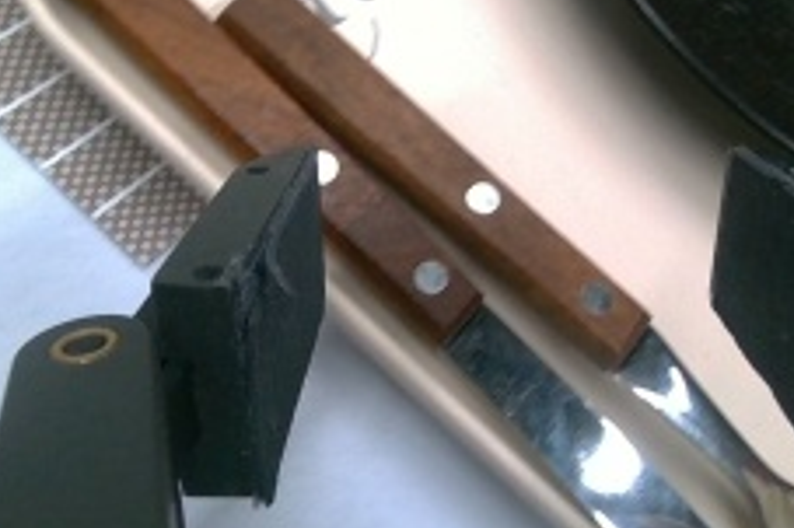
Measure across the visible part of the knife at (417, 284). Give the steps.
Physical size: about 1.2 cm
Edges: (396, 306), (445, 257)
Apparent size = sqrt((445 - 396)^2 + (306 - 257)^2) = 69 px
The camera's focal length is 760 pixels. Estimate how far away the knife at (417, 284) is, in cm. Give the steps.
Distance = focal length * physical size / apparent size = 760 * 1.2 / 69 = 13.2 cm
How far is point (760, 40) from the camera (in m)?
0.181
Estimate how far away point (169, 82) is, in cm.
13.6
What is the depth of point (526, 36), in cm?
17.7
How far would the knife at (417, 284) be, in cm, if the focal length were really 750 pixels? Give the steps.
Distance = focal length * physical size / apparent size = 750 * 1.2 / 69 = 13.0 cm
